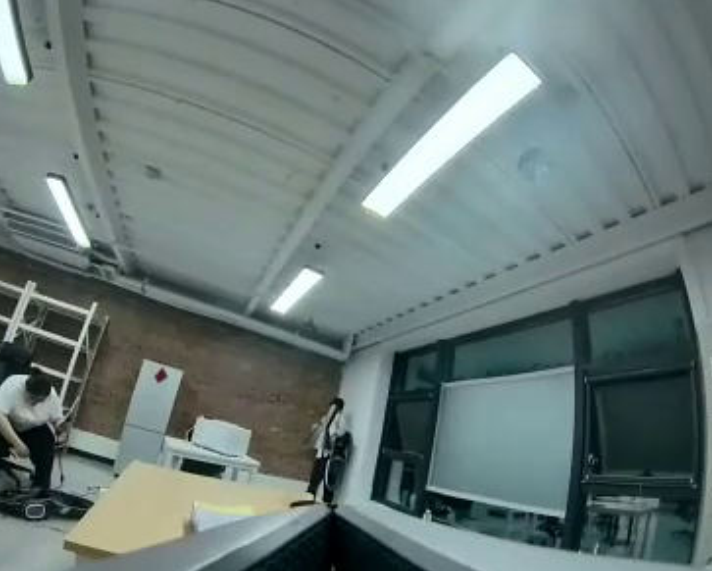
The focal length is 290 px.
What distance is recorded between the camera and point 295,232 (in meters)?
2.541

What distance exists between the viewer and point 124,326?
3486 millimetres

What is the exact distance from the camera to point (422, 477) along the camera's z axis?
2.798 m

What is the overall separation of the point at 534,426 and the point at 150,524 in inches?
110.69

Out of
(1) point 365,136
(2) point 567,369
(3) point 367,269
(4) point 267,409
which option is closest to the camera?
(1) point 365,136

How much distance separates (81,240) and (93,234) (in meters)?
0.716

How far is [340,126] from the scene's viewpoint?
1826mm

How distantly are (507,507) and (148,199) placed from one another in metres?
4.432

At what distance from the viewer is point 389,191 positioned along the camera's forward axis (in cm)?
179.1

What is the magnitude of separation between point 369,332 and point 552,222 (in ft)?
9.793

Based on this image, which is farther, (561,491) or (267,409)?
(267,409)

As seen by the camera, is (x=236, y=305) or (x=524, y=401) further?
(x=236, y=305)

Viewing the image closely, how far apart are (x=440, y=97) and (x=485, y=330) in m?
2.464

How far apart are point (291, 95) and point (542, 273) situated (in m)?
2.280

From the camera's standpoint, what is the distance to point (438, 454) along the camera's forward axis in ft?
9.442

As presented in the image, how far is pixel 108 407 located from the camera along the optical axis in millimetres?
2972

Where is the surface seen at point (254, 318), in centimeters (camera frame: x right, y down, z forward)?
(-153.5, 46.8, 430.3)

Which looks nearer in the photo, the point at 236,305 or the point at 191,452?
the point at 191,452

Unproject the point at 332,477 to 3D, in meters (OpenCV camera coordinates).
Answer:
(-0.299, 2.711, 3.610)

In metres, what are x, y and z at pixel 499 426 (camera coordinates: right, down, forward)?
(1.406, 1.280, 2.492)

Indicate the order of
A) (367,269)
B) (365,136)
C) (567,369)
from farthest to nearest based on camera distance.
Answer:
1. (367,269)
2. (567,369)
3. (365,136)

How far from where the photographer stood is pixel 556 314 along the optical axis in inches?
101.01

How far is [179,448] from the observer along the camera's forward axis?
181.5 cm
